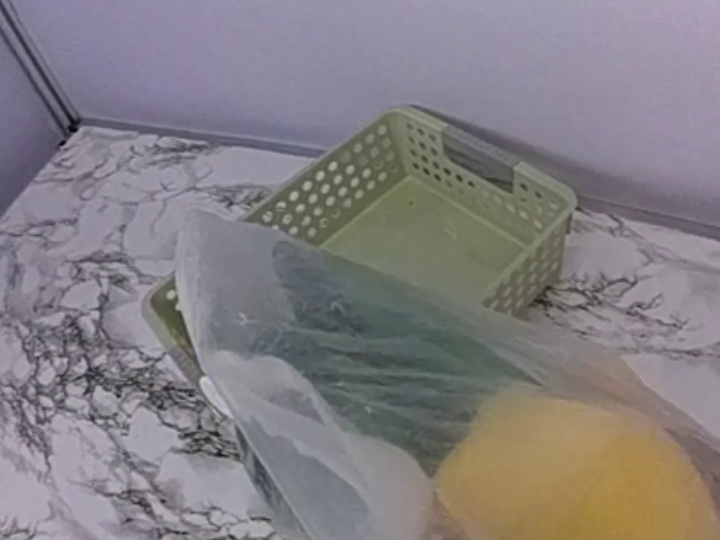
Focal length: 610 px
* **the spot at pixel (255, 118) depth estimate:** 0.694 meters.
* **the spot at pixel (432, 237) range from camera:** 0.547 meters.
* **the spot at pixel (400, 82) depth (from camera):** 0.553 meters.
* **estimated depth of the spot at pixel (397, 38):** 0.514 meters.
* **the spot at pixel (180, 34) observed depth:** 0.639 meters.
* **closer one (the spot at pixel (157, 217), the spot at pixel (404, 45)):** The spot at pixel (404, 45).
